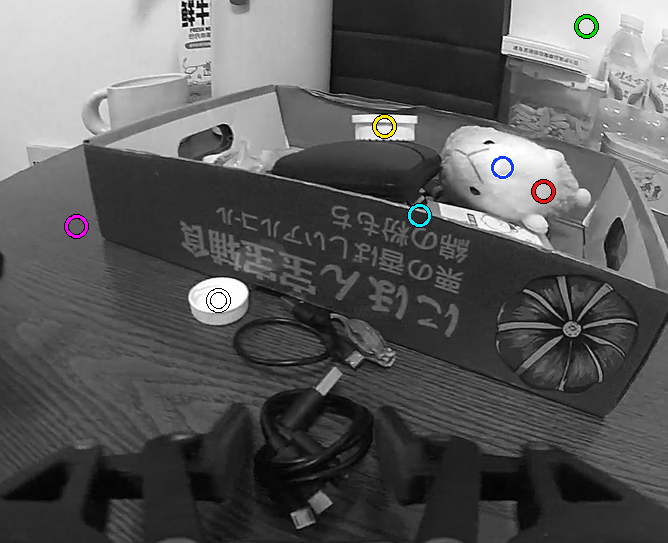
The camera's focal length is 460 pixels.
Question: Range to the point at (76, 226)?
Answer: 12.1 inches

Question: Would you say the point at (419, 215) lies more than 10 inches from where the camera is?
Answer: no

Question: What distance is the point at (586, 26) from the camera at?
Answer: 19.1 inches

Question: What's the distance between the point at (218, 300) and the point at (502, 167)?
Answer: 6.3 inches

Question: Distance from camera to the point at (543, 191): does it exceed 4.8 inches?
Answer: yes

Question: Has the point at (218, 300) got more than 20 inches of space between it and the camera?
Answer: no

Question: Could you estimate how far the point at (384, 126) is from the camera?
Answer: 10.5 inches

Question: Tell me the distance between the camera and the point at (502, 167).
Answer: 8.7 inches

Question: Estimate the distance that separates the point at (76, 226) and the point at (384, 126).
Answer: 9.3 inches

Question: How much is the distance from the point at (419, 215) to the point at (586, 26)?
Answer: 21.4 inches

